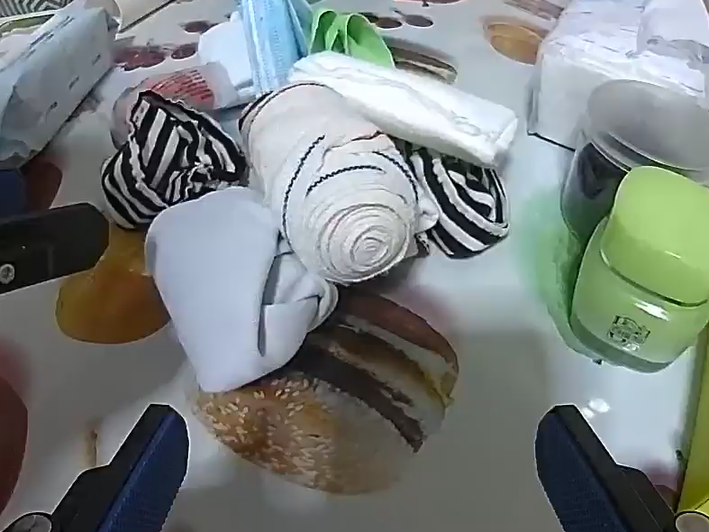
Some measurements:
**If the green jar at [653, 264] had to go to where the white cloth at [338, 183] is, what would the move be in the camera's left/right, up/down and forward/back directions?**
10.0 cm to the left, 2.4 cm up, 0.4 cm forward

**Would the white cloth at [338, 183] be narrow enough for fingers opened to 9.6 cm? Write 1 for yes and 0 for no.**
1

